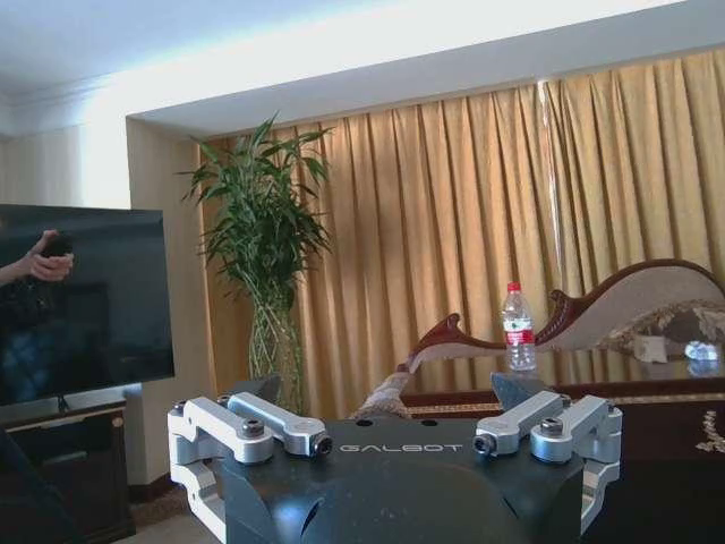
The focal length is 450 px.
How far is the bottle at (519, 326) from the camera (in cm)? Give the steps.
Actual size: about 6.6 cm
Opposite edges: (503, 328), (532, 325)
Size in pixels = sqrt((532 - 503)^2 + (328 - 325)^2) = 29 px
Depth = focal length * actual size / size in pixels = 450 * 6.6 / 29 = 102.4 cm
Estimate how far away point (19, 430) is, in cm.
196.7
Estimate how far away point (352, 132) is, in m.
3.17
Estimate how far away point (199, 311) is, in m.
3.19
